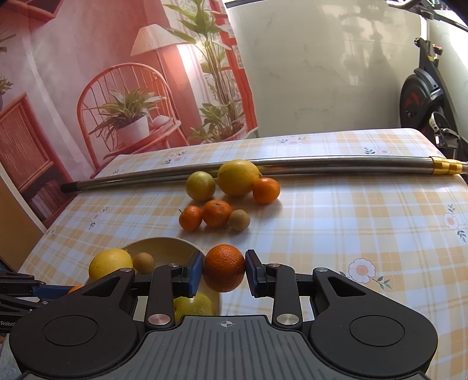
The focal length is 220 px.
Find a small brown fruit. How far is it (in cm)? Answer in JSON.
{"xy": [239, 219], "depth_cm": 26.8}
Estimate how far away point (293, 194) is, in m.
0.30
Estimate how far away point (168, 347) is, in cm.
4.6
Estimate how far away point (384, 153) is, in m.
0.31
